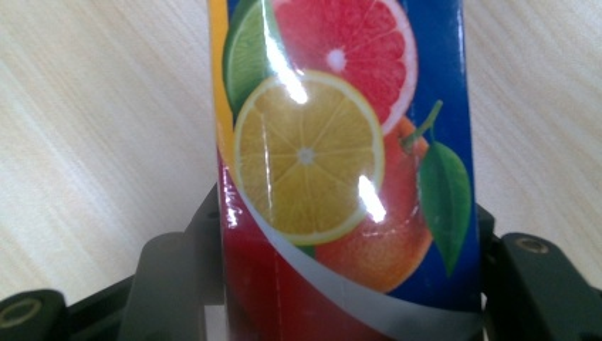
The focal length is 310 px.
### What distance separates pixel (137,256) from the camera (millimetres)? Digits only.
116

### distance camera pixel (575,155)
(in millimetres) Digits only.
106

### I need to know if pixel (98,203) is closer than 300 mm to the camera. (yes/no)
Yes.

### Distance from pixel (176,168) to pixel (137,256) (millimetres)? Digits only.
37

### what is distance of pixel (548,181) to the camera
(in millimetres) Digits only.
107

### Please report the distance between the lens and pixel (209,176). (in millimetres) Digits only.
114

